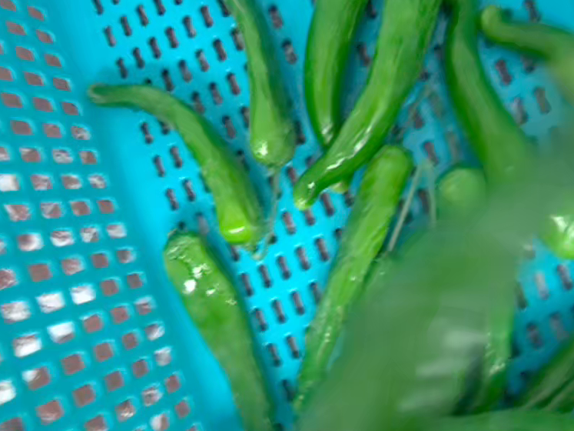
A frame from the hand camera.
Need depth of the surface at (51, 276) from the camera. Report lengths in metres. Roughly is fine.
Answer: Its depth is about 0.18m.
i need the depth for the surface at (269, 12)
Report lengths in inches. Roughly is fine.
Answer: Maybe 9in.
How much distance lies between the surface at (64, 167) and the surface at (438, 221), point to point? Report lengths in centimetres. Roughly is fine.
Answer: Around 15cm, point to point.
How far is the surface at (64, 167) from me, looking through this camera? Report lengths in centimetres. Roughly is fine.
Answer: It's 21cm away.
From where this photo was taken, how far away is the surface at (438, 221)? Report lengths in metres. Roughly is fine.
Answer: Estimated at 0.19m.
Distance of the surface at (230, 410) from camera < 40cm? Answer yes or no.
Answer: Yes
